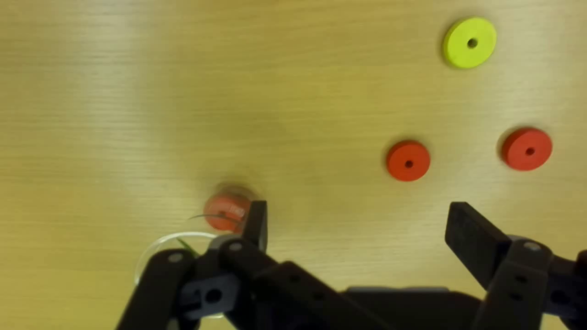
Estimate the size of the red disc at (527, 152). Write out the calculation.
Real size ≈ 3.7 cm
Edges: (527, 128), (527, 170)
Size in pixels = 170 − 128 = 42 px
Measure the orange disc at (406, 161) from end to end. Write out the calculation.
Real size ≈ 3.7 cm
Edges: (387, 161), (429, 161)
Size in pixels = 429 − 387 = 42 px
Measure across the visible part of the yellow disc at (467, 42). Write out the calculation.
Real size ≈ 3.7 cm
Edges: (444, 42), (495, 42)
Size in pixels = 495 − 444 = 51 px
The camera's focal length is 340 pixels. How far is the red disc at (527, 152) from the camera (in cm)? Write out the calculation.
Distance = focal length × real size / size in pixels = 340 × 3.7 / 42 = 30.0 cm
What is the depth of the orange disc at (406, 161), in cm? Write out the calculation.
Distance = focal length × real size / size in pixels = 340 × 3.7 / 42 = 30.0 cm
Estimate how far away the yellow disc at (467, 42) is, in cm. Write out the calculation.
Distance = focal length × real size / size in pixels = 340 × 3.7 / 51 = 24.7 cm
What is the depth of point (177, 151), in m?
0.312
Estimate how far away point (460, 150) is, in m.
0.297
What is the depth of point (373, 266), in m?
0.354
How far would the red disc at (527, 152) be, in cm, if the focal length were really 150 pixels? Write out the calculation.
Distance = focal length × real size / size in pixels = 150 × 3.7 / 42 = 13.2 cm
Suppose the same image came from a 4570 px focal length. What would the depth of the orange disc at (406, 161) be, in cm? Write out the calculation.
Distance = focal length × real size / size in pixels = 4570 × 3.7 / 42 = 402.6 cm
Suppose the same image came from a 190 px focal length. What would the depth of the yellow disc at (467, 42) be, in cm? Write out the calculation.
Distance = focal length × real size / size in pixels = 190 × 3.7 / 51 = 13.8 cm
